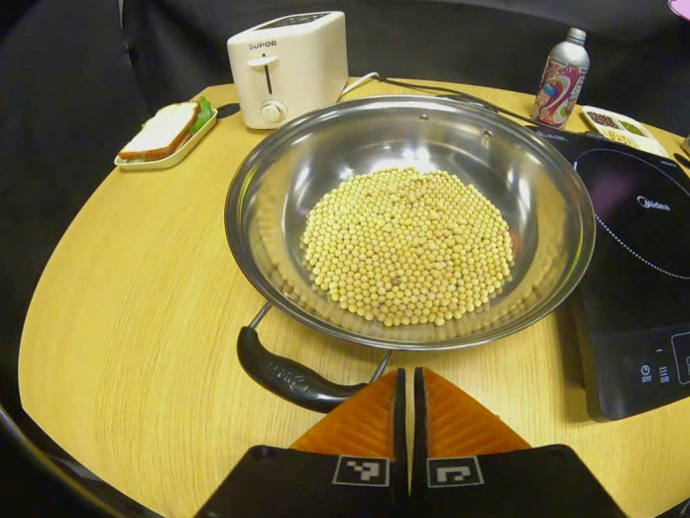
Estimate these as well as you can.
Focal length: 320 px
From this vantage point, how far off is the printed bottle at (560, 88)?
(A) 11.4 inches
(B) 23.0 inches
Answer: (A)
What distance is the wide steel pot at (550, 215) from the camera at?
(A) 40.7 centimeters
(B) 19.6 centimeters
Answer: (B)
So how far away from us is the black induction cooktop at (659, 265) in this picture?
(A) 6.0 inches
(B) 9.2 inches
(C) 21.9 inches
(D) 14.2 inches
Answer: (A)
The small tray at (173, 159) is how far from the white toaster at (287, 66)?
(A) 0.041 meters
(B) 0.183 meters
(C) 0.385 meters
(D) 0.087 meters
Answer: (B)
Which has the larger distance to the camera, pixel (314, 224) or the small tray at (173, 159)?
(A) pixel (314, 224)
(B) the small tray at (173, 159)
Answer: (B)
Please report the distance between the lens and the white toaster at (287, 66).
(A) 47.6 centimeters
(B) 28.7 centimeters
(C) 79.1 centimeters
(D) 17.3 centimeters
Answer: (B)
